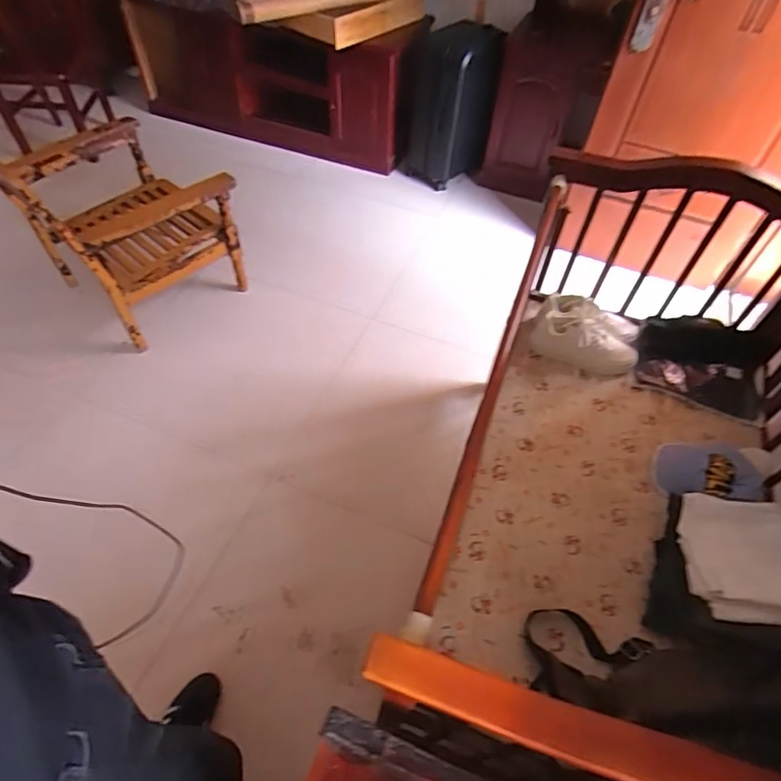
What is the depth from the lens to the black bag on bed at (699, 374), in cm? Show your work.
Opposite edges: (635, 341), (753, 379)
True size parallel to the image plane: about 33.2 cm
Size in the image = sqrt((753 - 635)^2 + (379 - 341)^2) = 124 px
Focal length: about 510 px
Distance from the camera = focal length * true size / size in the image = 510 * 33.2 / 124 = 136.5 cm
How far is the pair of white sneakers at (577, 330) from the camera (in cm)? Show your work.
Opposite edges: (534, 318), (638, 357)
True size parallel to the image plane: about 30.3 cm
Size in the image = sqrt((638 - 534)^2 + (357 - 318)^2) = 111 px
Distance from the camera = focal length * true size / size in the image = 510 * 30.3 / 111 = 139.2 cm
